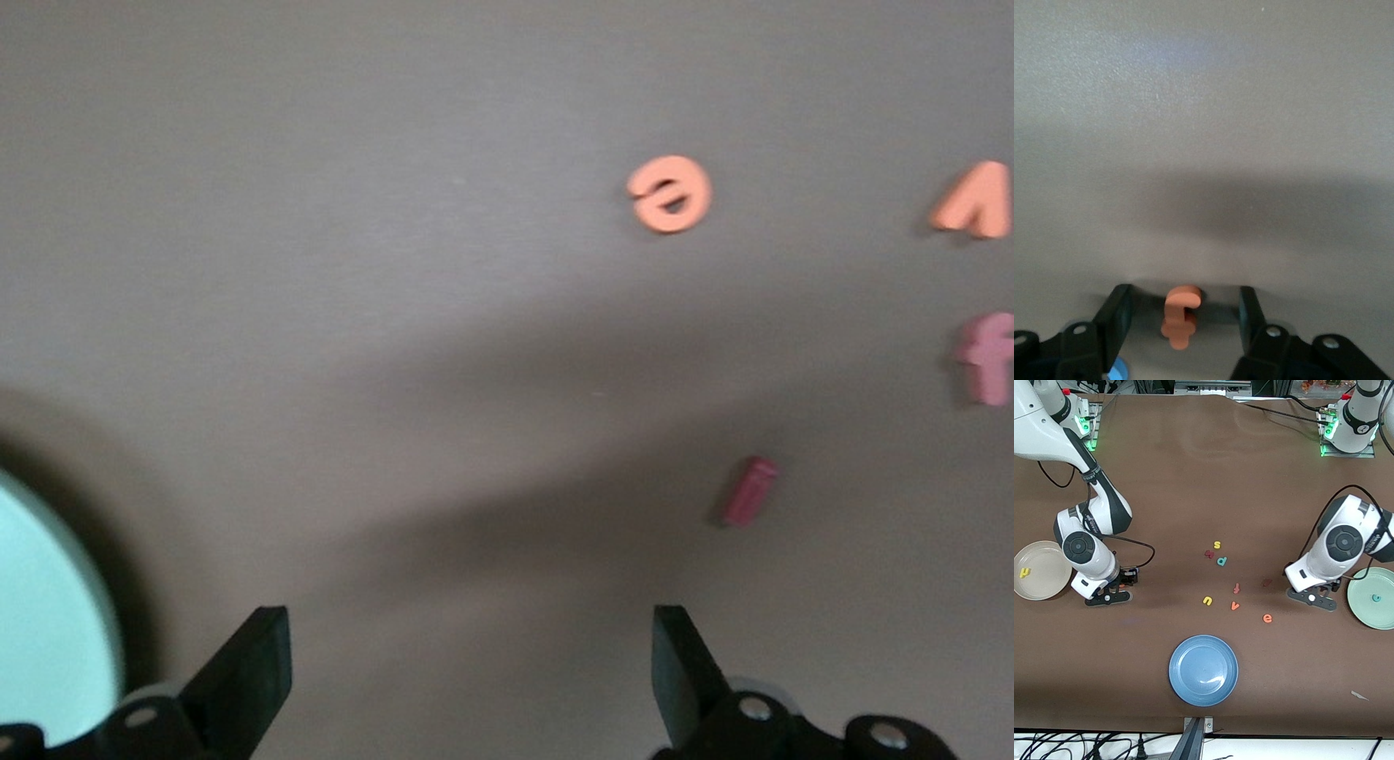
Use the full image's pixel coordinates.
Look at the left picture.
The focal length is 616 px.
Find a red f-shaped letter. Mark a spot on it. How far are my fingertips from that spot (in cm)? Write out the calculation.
Where the fingertips would meet: at (473, 619), depth ≈ 16.4 cm
Red f-shaped letter: at (986, 356), depth ≈ 21.7 cm
Ahead = object depth - fingertip depth = 21.7 - 16.4 = 5.3 cm
Right of the fingertips ≈ 18.0 cm
Down from the fingertips ≈ -7.3 cm
Total distance = sqrt(ahead^2 + right^2 + down^2) = sqrt(5.3^2 + 18.0^2 + (-7.3)^2) = 20.1 cm
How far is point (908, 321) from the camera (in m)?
0.222
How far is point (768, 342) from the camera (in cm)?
22.5
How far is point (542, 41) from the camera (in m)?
0.210
